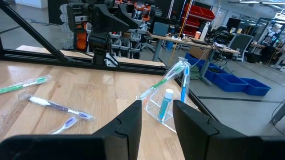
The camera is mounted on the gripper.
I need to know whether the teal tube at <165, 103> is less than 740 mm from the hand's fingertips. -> yep
